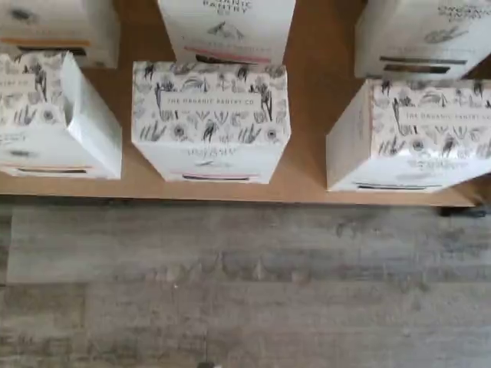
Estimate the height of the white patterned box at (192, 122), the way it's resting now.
18.7cm
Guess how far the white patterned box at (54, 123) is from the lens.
34.8cm
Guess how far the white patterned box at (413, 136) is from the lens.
35.5cm
